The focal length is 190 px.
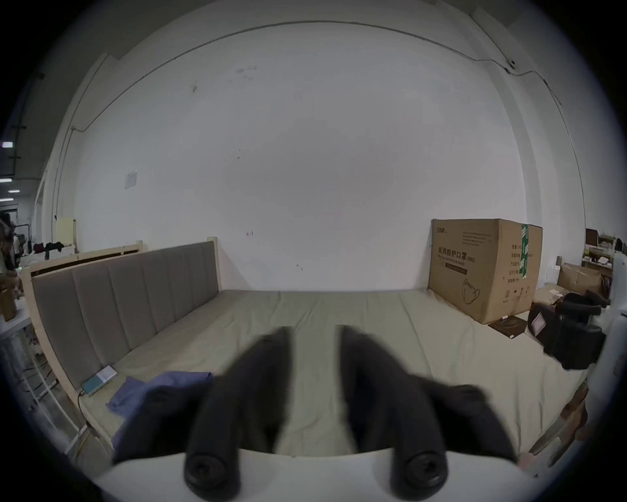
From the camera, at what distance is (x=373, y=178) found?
43.72 inches

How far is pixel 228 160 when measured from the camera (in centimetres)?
112.6

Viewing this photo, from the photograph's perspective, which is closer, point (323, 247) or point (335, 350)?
point (335, 350)

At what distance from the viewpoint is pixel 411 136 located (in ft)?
3.427

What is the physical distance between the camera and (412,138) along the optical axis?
1.046m

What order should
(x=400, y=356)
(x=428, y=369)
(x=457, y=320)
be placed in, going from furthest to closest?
(x=457, y=320) > (x=400, y=356) > (x=428, y=369)

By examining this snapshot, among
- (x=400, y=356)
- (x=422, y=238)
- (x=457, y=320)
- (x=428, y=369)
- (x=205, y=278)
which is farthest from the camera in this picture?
(x=422, y=238)

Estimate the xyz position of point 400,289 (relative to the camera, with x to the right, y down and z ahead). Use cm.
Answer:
(60.9, 26.4, 120.4)

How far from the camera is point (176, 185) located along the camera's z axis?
115.6cm

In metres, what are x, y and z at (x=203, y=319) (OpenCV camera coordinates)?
(-0.530, 0.327, 0.758)

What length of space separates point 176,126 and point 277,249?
4.768 feet

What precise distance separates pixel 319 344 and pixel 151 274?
75.2 centimetres

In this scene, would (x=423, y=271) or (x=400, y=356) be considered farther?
(x=423, y=271)

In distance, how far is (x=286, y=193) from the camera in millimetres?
1146

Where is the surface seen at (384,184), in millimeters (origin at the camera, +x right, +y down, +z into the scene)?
(464, -442, 1112)

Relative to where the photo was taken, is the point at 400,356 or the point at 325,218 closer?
the point at 400,356

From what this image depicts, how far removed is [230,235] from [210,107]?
44.33 inches

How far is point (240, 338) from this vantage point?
0.641 m

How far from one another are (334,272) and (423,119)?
1.347 metres

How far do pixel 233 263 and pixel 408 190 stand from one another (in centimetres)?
129.9

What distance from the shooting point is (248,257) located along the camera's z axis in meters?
1.209

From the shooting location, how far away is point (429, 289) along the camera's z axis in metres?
1.148

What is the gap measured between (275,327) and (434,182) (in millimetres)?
1354
